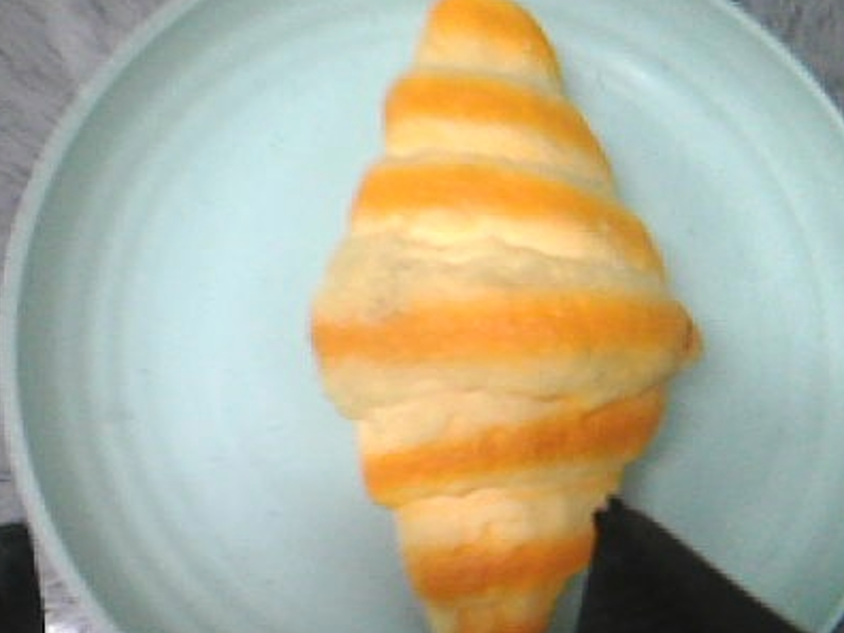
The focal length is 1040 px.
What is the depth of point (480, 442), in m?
0.214
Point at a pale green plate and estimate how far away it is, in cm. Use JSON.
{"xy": [182, 450], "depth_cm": 24.2}
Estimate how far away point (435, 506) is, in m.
0.218
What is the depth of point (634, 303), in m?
0.215
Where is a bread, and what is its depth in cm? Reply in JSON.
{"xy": [504, 333], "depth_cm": 21.3}
